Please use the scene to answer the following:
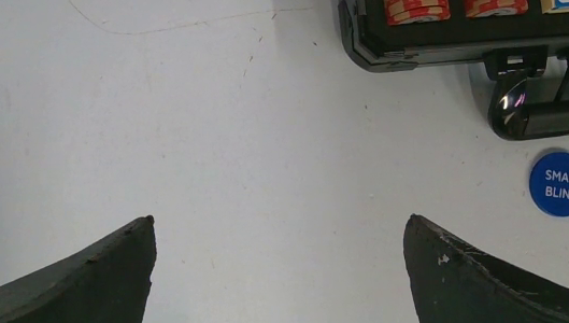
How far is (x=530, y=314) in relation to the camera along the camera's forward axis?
0.239 ft

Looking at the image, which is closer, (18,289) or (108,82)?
(18,289)

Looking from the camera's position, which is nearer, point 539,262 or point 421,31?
point 421,31

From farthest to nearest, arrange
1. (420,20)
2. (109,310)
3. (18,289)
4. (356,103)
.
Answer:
1. (356,103)
2. (420,20)
3. (109,310)
4. (18,289)

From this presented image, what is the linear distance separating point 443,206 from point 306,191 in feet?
0.334

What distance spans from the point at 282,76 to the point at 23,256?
209 millimetres

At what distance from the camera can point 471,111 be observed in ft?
1.122

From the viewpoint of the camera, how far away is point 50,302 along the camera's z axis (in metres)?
0.082

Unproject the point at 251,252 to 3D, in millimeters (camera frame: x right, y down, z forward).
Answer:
(-23, 62, 316)

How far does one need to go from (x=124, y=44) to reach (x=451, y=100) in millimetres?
235

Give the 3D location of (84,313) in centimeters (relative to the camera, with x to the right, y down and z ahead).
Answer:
(-4.2, 3.2, 9.6)

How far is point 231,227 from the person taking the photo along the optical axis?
31.5 cm

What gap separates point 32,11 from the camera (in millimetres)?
306

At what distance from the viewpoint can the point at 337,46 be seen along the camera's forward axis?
13.05 inches

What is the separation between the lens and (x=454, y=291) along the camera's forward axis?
0.104 meters

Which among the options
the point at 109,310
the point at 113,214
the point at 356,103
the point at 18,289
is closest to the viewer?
the point at 18,289

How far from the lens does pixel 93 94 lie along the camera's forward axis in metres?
0.308

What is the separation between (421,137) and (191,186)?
167 mm

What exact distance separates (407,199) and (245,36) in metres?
0.162

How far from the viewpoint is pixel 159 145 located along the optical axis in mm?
312

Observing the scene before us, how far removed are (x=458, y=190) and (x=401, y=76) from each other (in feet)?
0.303

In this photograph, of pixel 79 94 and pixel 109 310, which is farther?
pixel 79 94

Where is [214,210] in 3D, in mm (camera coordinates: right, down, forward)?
(-47, 33, 314)
